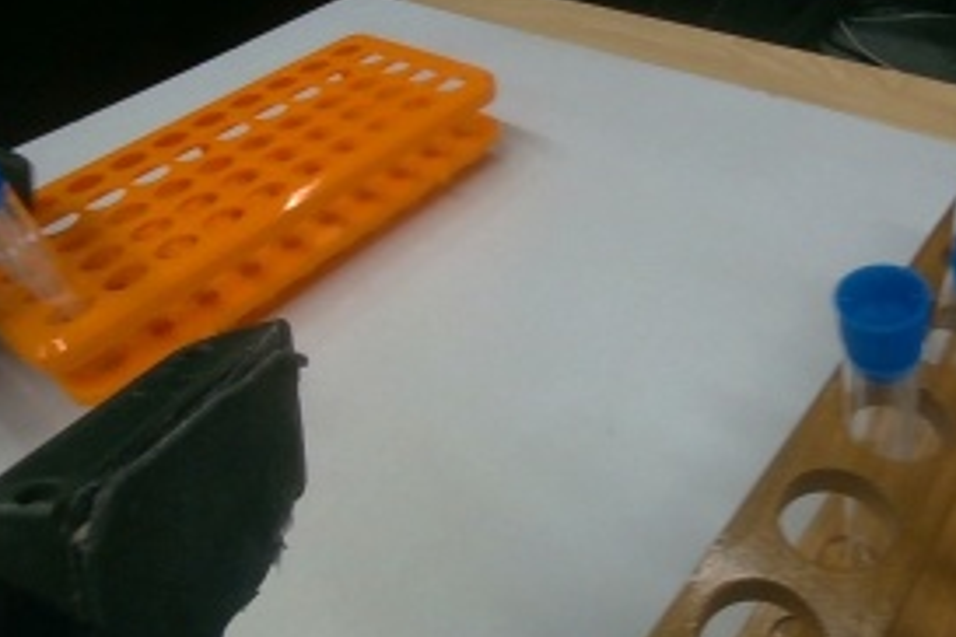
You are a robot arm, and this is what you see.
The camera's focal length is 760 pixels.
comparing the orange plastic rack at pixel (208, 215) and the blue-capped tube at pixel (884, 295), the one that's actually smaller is the blue-capped tube.
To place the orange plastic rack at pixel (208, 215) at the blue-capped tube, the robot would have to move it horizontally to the right in the image.
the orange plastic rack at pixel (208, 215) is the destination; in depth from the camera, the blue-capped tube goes farther
